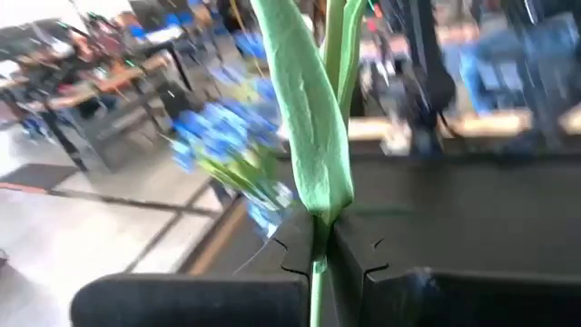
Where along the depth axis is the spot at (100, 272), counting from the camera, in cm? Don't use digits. Two hundred centimetres.
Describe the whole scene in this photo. A gripper holds a green plant stem with long leaves close to the camera, above a dark surface. Behind it is a blurry bunch of blue flowers with green stems. The background looks like a busy indoor workspace with tables, equipment and a pale floor.
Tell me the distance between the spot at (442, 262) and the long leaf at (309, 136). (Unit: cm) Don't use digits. Forty-one centimetres.
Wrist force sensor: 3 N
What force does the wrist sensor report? 3 N
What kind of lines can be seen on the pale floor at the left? Dark straight lines cross the pale floor.
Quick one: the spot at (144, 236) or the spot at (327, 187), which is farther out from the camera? The spot at (144, 236).
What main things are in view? Gripper, green stem and leaves, blue flowers, dark surface, tables, floor
